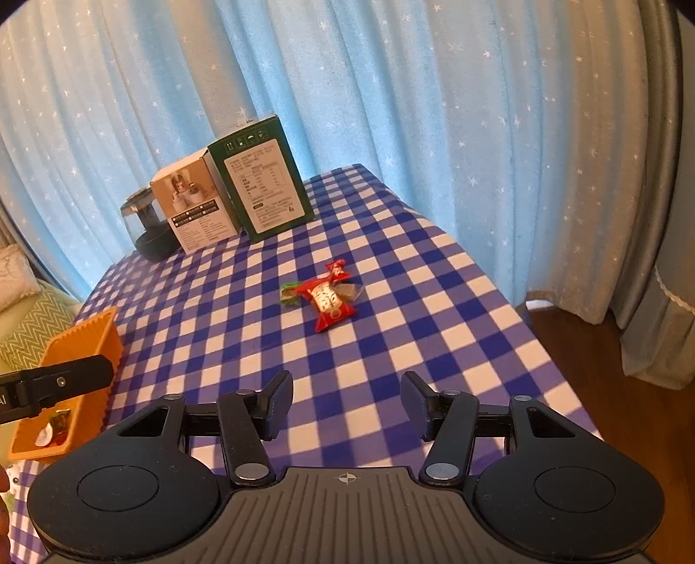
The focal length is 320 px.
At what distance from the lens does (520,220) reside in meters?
0.879

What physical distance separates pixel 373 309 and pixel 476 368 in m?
0.142

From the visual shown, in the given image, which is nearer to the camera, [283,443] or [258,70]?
[283,443]

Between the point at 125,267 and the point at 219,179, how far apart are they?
1.325ft

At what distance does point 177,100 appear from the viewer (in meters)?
0.712

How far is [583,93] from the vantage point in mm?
599

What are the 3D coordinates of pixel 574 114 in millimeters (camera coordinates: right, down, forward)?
(664, -542, 657)

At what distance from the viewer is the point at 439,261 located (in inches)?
15.96

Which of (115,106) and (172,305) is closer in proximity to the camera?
(172,305)

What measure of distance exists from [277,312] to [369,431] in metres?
0.214

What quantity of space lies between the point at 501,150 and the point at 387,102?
0.323 m

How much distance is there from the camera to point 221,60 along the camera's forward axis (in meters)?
0.561

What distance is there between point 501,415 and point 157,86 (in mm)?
1022

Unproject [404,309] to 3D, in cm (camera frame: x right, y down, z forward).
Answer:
(6.4, 1.1, 36.1)

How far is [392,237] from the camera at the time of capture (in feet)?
1.535

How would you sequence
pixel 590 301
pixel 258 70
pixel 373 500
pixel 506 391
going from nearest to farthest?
pixel 373 500
pixel 506 391
pixel 258 70
pixel 590 301

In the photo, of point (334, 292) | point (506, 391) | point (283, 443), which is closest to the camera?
point (506, 391)

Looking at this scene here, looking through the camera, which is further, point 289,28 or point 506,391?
point 289,28

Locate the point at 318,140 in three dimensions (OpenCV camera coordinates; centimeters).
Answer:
(-7.2, -40.3, 75.0)

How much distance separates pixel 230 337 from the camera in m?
0.406

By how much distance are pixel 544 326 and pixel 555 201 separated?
522 mm

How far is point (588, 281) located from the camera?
0.982 m

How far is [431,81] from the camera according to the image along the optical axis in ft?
2.114
